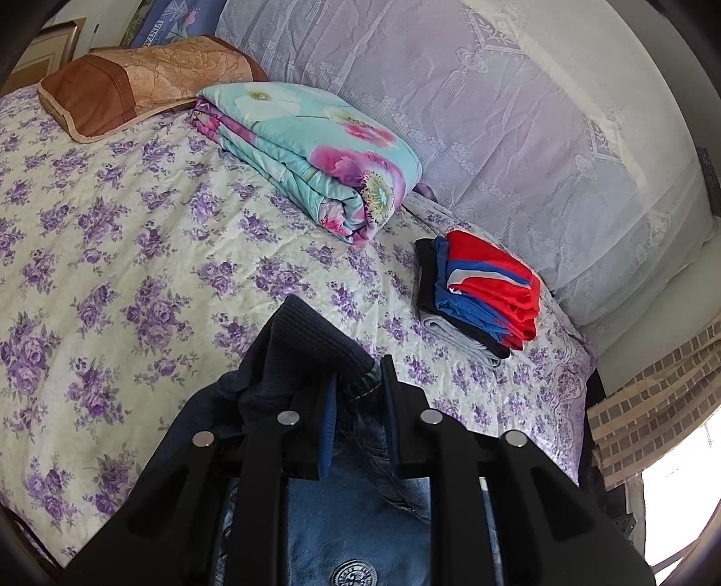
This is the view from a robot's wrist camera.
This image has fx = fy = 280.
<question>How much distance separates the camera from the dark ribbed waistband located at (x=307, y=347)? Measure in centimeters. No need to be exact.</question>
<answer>10cm</answer>
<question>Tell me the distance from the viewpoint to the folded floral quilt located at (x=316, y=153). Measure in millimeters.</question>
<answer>392mm</answer>
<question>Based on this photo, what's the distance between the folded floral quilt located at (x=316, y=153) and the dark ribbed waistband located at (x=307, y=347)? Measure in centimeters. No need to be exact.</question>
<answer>38cm</answer>
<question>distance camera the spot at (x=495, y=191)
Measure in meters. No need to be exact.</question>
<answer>0.69m</answer>
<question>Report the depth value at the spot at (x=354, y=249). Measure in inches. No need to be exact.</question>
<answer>18in</answer>
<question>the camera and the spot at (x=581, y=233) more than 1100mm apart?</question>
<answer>nope</answer>
